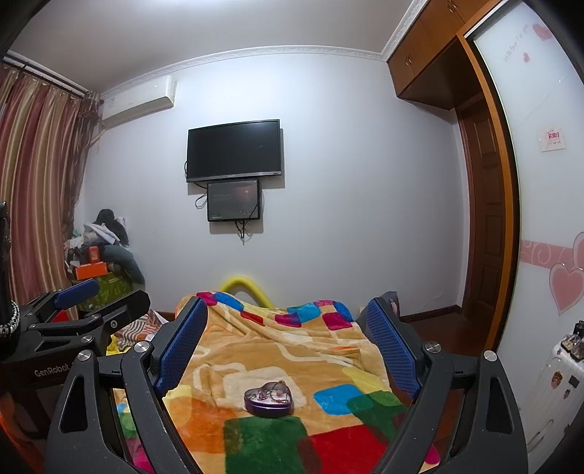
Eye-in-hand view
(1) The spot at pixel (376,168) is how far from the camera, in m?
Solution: 1.585 m
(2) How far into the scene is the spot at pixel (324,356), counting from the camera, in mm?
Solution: 587 mm
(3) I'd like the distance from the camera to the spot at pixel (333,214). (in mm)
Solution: 1621 mm
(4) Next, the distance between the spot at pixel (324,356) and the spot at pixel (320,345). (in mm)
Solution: 154 mm
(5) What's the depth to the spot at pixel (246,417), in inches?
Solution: 13.4 in
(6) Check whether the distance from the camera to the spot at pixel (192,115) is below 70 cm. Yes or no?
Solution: no
